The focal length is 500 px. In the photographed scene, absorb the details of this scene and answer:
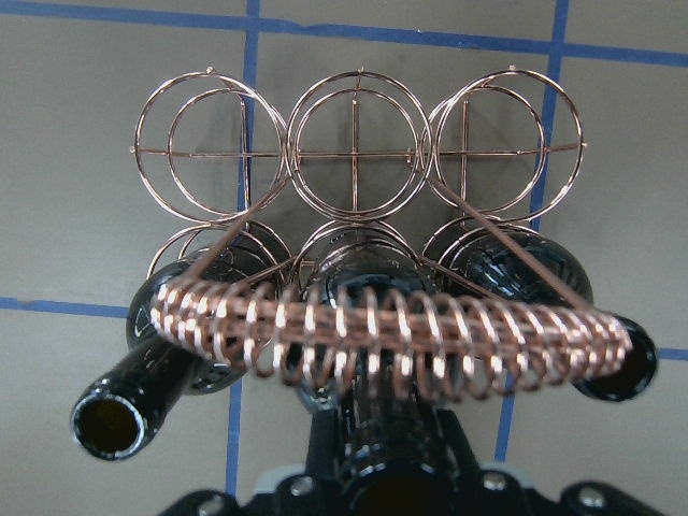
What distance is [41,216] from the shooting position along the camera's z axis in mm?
409

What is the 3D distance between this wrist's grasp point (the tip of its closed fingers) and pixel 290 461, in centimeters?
31.8

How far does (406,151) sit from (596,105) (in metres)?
0.152

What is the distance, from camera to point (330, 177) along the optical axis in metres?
0.399

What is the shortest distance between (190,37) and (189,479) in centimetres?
37.9

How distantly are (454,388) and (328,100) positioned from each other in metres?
0.312

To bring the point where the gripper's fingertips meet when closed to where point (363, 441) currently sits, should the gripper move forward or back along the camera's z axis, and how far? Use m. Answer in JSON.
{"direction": "back", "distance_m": 0.043}

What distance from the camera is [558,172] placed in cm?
39.7

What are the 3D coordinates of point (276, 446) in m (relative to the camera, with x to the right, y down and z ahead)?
(-0.066, 0.171, 0.442)

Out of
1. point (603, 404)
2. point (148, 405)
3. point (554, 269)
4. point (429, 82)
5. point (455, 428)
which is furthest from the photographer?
point (603, 404)

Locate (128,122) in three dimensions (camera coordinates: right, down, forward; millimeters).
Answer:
(-177, -106, 395)

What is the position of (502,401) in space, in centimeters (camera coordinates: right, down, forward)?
(13.2, 12.8, 43.2)

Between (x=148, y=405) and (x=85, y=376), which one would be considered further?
(x=85, y=376)

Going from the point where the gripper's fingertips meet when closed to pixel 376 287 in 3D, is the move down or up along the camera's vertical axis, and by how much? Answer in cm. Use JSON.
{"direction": "up", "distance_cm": 4.8}

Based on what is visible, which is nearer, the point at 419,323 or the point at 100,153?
the point at 419,323

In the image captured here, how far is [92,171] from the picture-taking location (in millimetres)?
402

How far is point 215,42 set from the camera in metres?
0.384

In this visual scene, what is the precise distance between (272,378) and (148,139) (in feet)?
0.733

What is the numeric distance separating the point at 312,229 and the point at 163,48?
0.181 m

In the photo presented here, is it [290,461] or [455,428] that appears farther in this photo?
[290,461]

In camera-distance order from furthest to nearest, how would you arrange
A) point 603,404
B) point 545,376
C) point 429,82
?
point 603,404
point 429,82
point 545,376

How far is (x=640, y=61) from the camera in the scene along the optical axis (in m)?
0.383

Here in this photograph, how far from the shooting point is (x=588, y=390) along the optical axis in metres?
0.164

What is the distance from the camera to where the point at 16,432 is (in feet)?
1.455

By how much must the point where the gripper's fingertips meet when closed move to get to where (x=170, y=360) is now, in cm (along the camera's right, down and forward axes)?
(-8.0, -1.9, 3.1)

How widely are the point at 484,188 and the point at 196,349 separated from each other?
34.3cm

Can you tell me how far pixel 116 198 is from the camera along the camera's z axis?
0.406 metres
